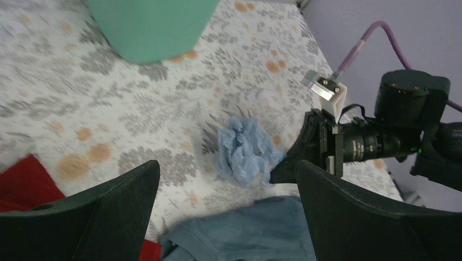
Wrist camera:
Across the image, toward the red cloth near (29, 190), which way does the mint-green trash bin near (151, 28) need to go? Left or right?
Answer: left
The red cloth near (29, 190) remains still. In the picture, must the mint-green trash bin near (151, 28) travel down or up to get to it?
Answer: down
